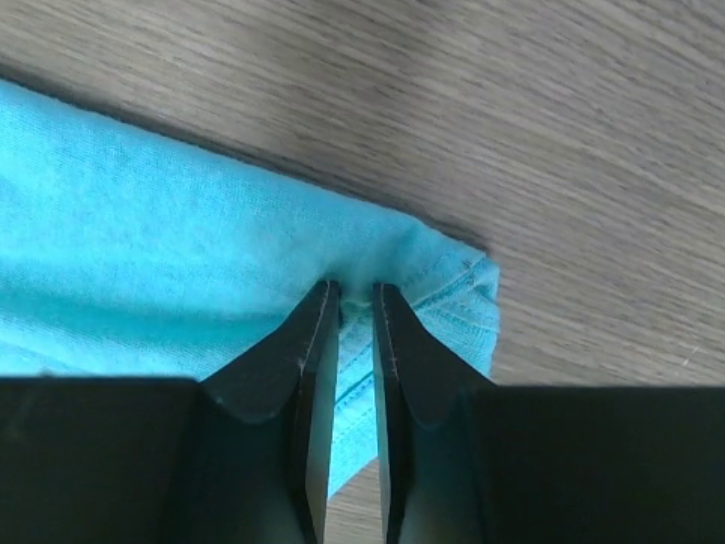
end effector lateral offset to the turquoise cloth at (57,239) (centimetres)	6.8 to the left
